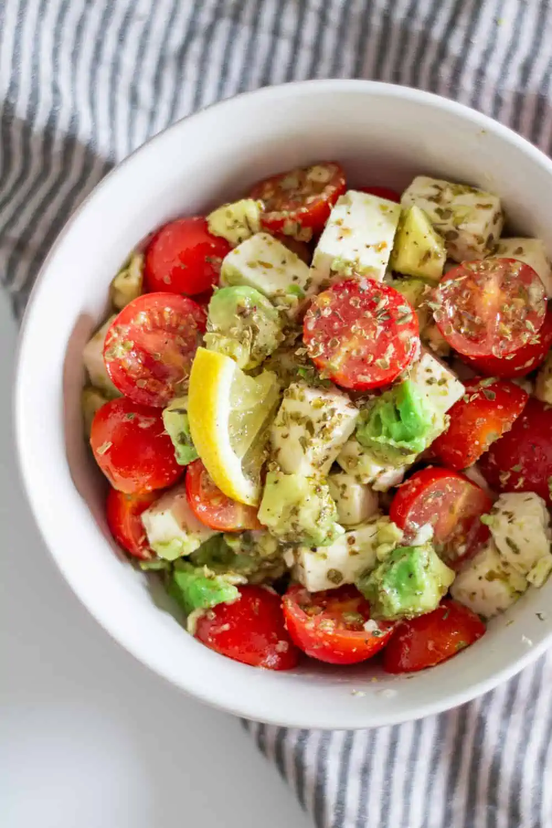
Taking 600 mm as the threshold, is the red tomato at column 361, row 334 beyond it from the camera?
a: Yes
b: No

b

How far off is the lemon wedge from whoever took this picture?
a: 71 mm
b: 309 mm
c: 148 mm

b

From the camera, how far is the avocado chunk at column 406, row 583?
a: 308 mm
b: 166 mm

a

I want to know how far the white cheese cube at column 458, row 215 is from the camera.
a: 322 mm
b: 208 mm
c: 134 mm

a

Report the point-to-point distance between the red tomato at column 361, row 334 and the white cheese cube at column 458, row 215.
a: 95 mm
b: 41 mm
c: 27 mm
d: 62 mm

b

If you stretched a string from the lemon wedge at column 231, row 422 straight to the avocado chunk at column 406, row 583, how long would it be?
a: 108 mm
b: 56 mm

b

